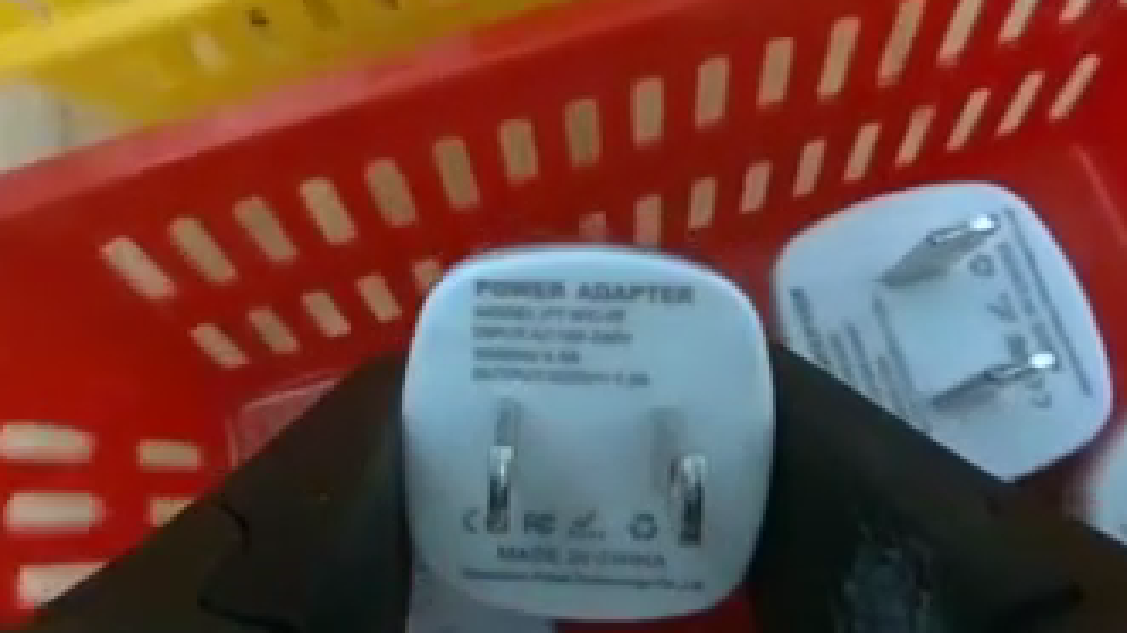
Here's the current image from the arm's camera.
Tell me the width of the white power adapter in the real world. Round it. Spell it out.
Three centimetres
depth of the white power adapter
Round it. Spell it out.
Nine centimetres
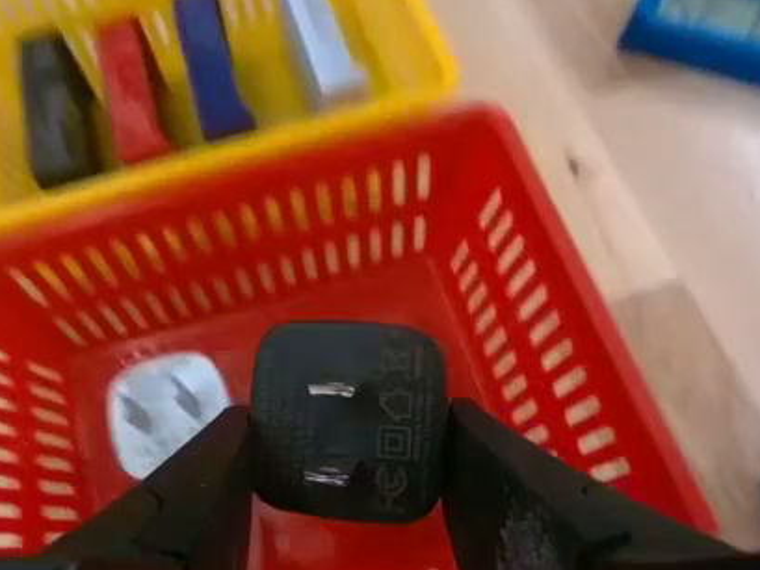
Tell me the width of the black plug adapter at (348, 422) in the real world. Round it. Spell it out.
Three centimetres
depth of the black plug adapter at (348, 422)
Round it. Spell it out.
Nine centimetres
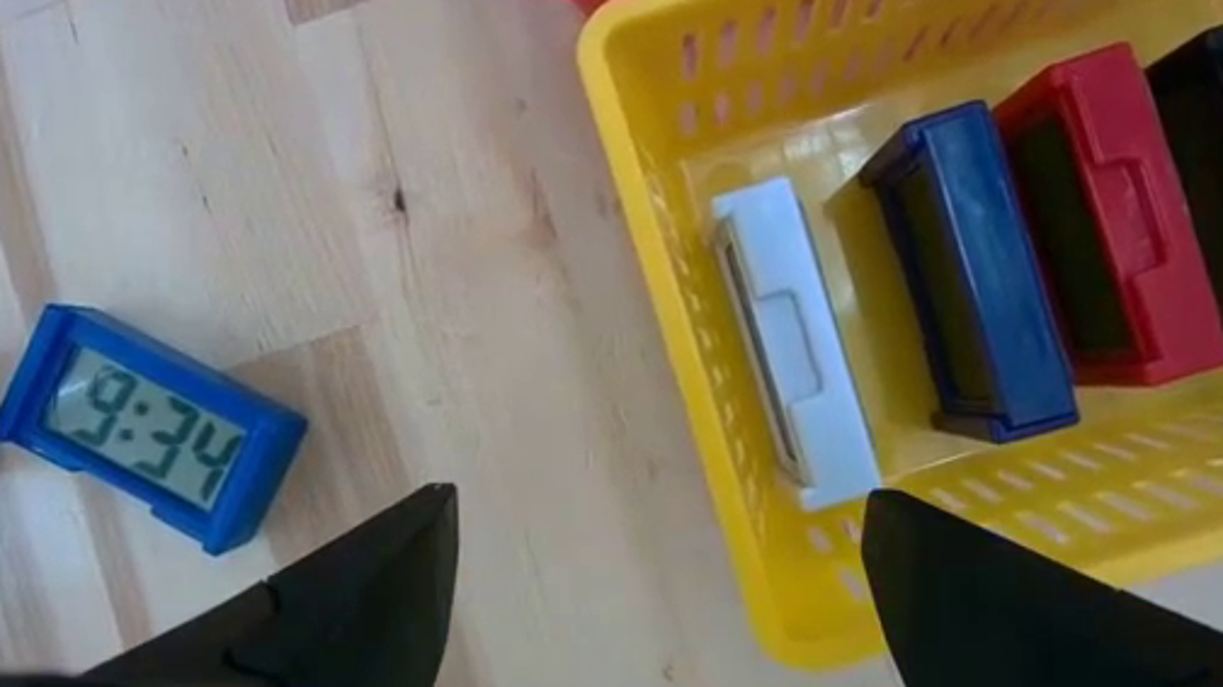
Tell me the width of the blue clock in the real world. Round it. Spell it out.
Three centimetres
depth of the blue clock
Round it. Spell it out.
Eighteen centimetres
